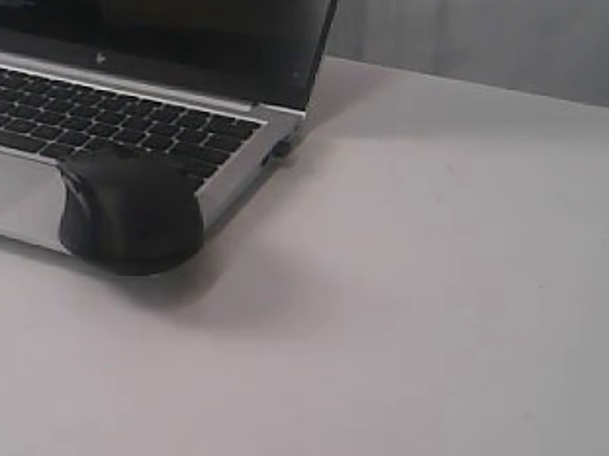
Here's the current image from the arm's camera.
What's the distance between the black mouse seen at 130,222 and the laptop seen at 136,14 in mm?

252 mm

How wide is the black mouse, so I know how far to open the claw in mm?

65 mm

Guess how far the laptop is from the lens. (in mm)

640 mm

